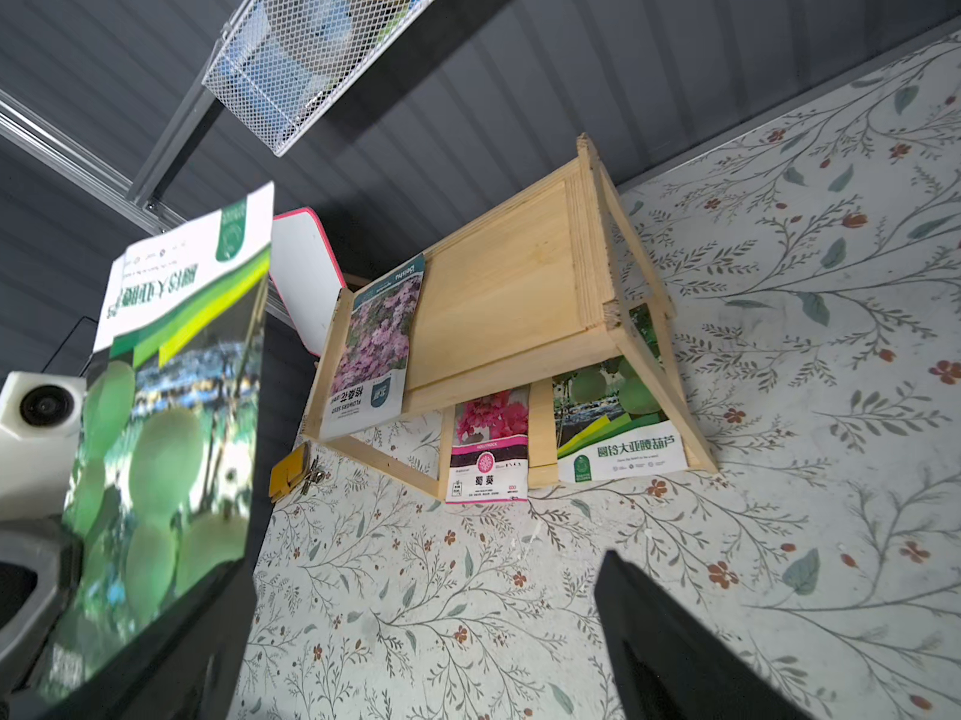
- Given the location of the seed bag at (176, 404), what camera-frame translation (left/right, up/down, forward/back) would bring the pink-flower packet at (488, 441) to it? Measure in centimetres.
- Left: 17.0 centimetres, up: 8.5 centimetres, back: 35.8 centimetres
- Hey, how would you shift the purple-flower packet at (376, 349) so it ends up where the pink-flower packet at (488, 441) is? Use the camera's left/right, up/down and forward/back. Measure in centimetres.
- Right: 12.6 centimetres, down: 10.7 centimetres, forward: 11.4 centimetres
